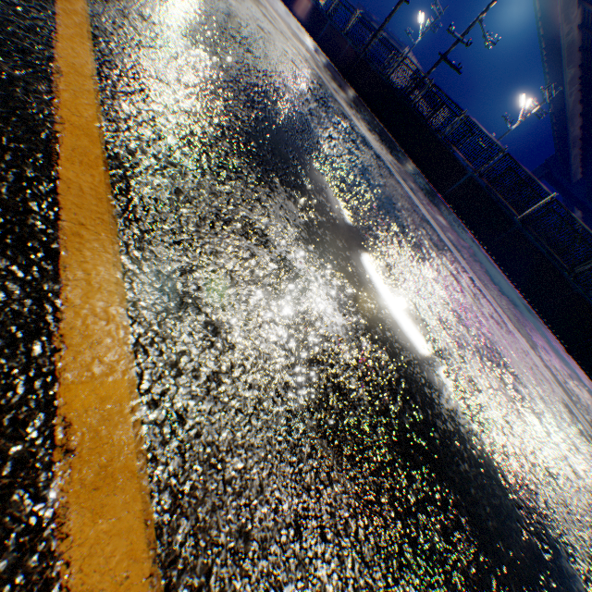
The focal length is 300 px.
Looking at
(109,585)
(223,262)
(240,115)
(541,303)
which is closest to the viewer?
(109,585)

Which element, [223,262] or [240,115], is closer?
[223,262]

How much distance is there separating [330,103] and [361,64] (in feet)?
43.6

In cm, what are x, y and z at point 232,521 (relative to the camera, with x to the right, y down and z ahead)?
(-14, 50, 65)

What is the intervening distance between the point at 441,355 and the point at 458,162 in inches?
513

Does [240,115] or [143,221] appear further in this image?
[240,115]

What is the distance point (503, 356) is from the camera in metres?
3.28

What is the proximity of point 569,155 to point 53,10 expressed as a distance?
58.1 m

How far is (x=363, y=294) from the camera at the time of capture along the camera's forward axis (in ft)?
5.84

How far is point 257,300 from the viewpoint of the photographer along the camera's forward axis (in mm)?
1125

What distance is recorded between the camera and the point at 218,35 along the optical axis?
3.13m

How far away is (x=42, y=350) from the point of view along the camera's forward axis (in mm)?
604

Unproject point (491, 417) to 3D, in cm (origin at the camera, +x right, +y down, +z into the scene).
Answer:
(132, 82, 200)

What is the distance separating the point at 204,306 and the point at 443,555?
116cm

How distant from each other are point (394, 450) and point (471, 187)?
13.4m

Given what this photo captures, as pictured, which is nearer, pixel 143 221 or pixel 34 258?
pixel 34 258

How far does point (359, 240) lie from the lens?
2.30m

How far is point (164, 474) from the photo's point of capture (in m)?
0.62

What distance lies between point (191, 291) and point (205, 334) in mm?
153

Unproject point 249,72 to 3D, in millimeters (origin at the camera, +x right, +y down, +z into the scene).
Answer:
(-486, -2324, 3080)

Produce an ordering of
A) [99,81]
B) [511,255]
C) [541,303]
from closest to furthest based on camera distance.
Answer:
[99,81] → [541,303] → [511,255]

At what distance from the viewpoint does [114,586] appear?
1.60ft

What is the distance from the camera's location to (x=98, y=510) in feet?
1.72
